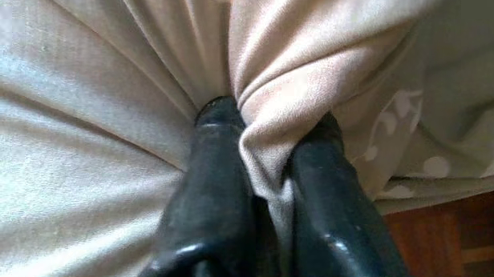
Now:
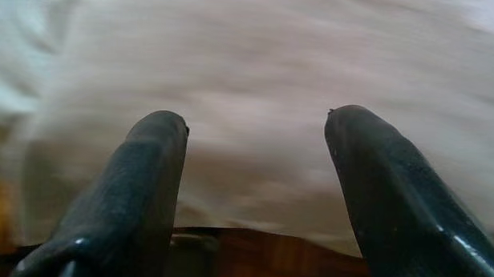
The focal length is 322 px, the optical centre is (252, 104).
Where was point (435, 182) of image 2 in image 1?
on the gripper
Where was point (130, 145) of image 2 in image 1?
on the gripper
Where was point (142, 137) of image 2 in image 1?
on the gripper
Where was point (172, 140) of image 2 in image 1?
on the gripper
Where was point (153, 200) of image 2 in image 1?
on the gripper
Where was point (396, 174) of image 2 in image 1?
on the gripper
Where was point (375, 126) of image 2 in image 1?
on the gripper
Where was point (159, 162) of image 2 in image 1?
on the gripper
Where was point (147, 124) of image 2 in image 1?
on the gripper
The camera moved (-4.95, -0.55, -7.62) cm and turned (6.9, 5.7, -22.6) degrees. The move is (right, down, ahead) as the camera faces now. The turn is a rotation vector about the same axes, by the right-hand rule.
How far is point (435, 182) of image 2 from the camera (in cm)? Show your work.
Same point in image 1: it moves with the camera, so can't triangulate
Depth ≈ 6.0 cm
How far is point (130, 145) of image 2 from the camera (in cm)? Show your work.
Same point in image 1: it moves with the camera, so can't triangulate
Depth ≈ 7.1 cm
